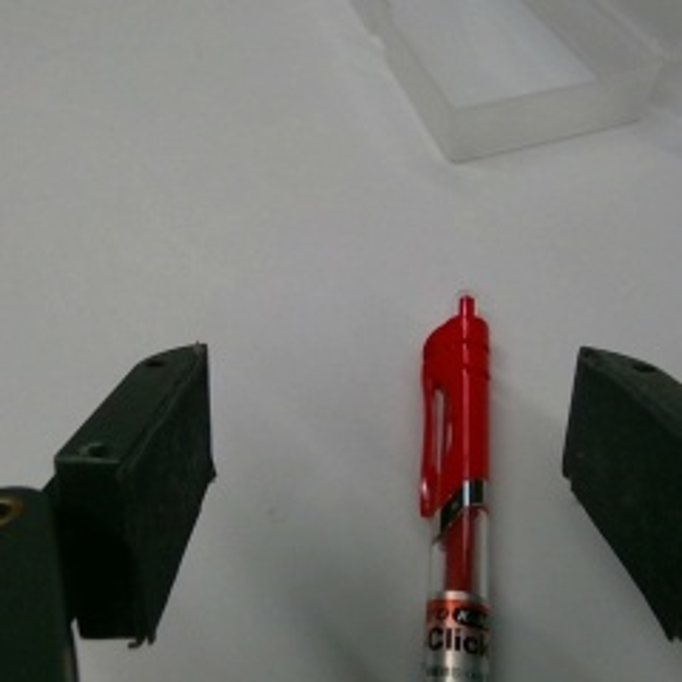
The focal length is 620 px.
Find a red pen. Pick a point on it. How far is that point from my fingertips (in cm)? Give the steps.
Where the fingertips would meet: pixel (377, 376), depth ~ 11.2 cm
Red pen: pixel (453, 353), depth ~ 15.0 cm
Forward = object depth - fingertip depth = 15.0 - 11.2 = 3.8 cm
Right of the fingertips ~ 2.1 cm
Down from the fingertips ~ -0.3 cm
Total distance = sqrt(forward**2 + right**2 + down**2) = sqrt(3.8**2 + 2.1**2 + (-0.3)**2) = 4.4 cm
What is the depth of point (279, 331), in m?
0.169
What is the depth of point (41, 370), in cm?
16.8
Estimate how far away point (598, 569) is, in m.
0.125
